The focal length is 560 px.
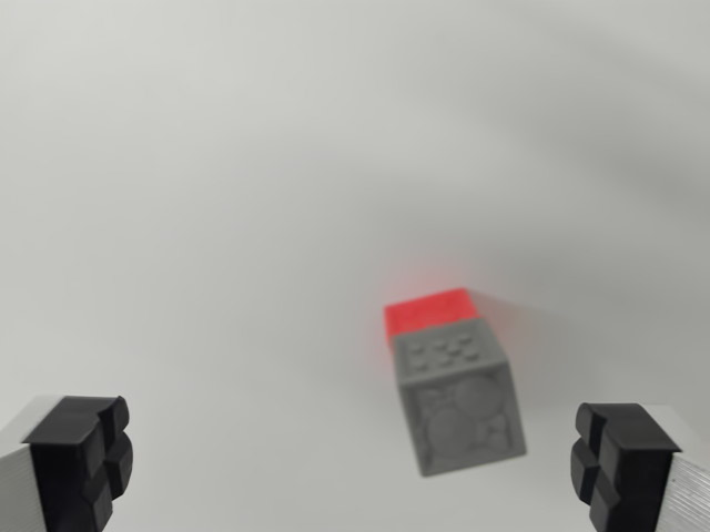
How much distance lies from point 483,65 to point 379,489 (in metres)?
0.29

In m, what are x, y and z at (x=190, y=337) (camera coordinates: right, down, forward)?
(-0.114, 0.046, 0.369)

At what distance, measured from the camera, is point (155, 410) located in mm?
385

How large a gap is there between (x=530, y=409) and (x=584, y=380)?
0.04m

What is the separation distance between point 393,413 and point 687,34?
0.952ft

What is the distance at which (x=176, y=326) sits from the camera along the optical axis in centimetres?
36.7

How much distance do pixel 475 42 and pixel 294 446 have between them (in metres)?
0.28

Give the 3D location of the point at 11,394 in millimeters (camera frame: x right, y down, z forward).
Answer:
(-237, 85, 380)

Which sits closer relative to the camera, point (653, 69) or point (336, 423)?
point (653, 69)

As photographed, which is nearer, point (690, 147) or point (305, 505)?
point (690, 147)

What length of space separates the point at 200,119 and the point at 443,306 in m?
0.18

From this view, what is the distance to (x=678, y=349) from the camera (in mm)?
373

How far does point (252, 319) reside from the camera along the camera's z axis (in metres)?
0.37

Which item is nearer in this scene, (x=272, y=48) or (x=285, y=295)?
(x=272, y=48)

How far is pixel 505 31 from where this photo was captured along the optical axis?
1.032 ft

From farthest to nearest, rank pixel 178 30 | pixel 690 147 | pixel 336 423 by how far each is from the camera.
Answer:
pixel 336 423, pixel 690 147, pixel 178 30

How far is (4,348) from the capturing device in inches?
14.57

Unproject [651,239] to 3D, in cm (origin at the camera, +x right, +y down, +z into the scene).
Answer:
(17.9, -1.7, 35.2)

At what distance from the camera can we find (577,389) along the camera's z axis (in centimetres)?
38.2

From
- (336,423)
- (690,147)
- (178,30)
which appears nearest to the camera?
(178,30)

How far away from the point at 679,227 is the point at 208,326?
0.996 feet

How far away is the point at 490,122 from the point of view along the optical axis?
1.081 ft

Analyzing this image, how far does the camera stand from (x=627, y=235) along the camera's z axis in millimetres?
351
